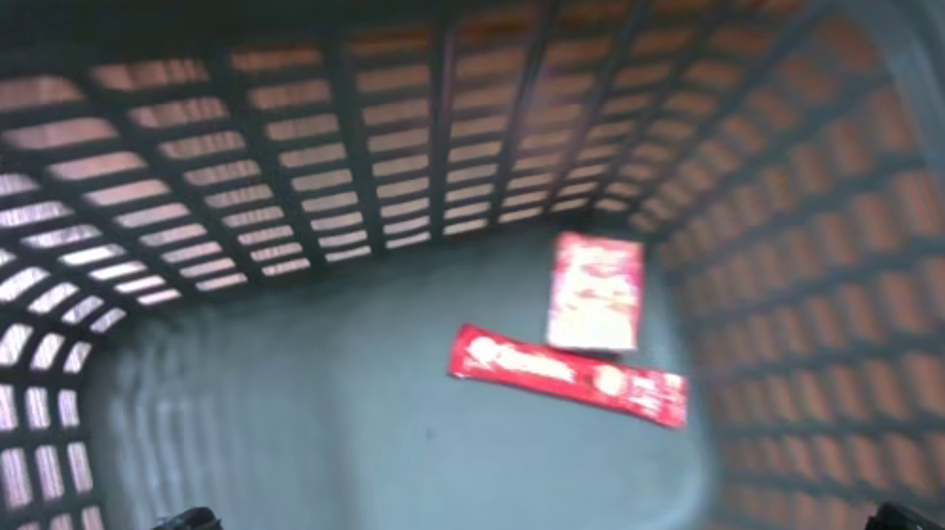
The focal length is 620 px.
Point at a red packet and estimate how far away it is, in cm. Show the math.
Location: (642, 392)
Opposite edges: (454, 348), (684, 402)
Size in the image = √((684 − 454)² + (402 − 348)²) = 236 px
Physical size ≈ 15.6 cm
Distance = focal length × physical size / size in the image = 620 × 15.6 / 236 = 41.0 cm
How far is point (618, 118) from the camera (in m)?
0.306
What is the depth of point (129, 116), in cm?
20.0
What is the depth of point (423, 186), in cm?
31.3
